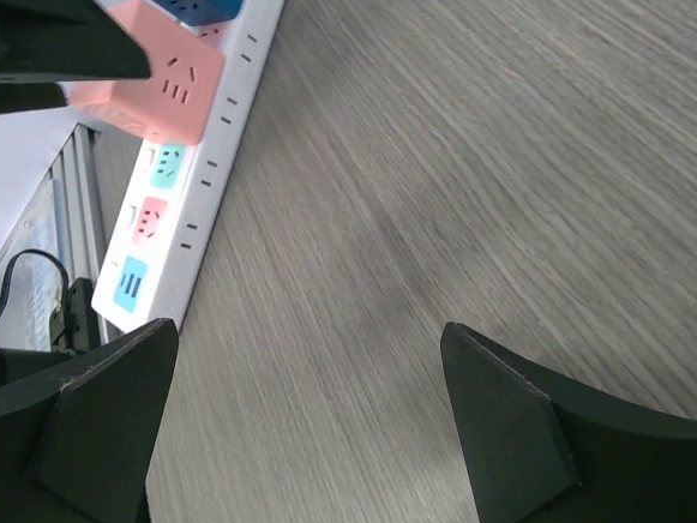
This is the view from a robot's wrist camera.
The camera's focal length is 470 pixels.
### Suppose the robot wants the white power strip at column 178, row 182 dead centre in its view. Should it rotate the camera left or right?
left

### If you had to nudge the blue plastic cube at column 210, row 8 out of the gripper's reach, which direction, right or left, in the camera frame would you nudge it?
left

### Would swinging the camera right bring the white power strip at column 178, row 182 closer to the middle of the image?
no

### Which is safer from a crop that removes the bottom part of the photo, the white power strip at column 178, row 182 or the blue plastic cube at column 210, row 8?
the blue plastic cube

